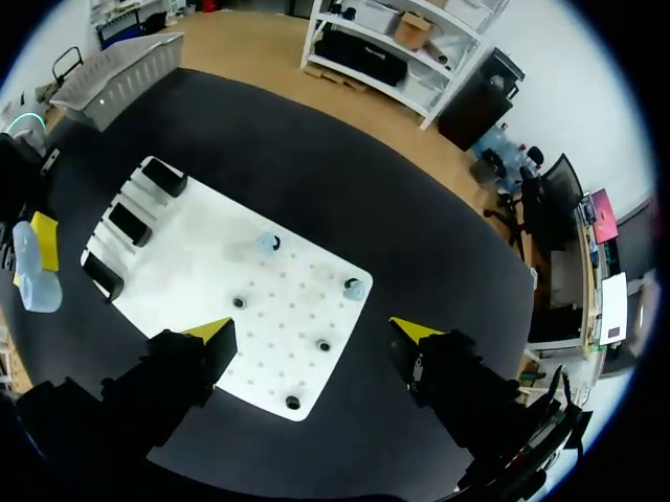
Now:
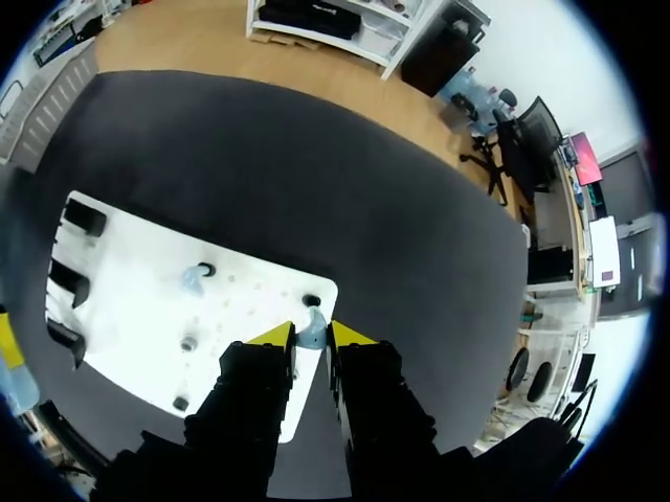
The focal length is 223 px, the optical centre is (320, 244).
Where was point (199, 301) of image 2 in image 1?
[259, 268]
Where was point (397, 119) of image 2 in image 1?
[430, 169]
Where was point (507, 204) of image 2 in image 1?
[524, 261]
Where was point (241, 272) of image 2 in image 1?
[300, 252]
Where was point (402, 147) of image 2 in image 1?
[434, 186]
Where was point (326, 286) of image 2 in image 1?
[364, 278]
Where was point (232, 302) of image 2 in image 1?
[288, 275]
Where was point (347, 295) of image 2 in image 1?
[379, 289]
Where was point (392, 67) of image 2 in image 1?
[430, 118]
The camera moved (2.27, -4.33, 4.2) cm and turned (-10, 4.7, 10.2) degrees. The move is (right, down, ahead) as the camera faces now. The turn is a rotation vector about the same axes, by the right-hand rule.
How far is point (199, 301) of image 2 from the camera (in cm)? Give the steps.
In image 1: (259, 268)
Lens distortion: too large to triangulate
Estimated depth ≈ 14.3 cm
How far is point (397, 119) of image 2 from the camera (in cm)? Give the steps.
In image 1: (430, 169)
Lens distortion: too large to triangulate
Estimated depth ≈ 120.1 cm
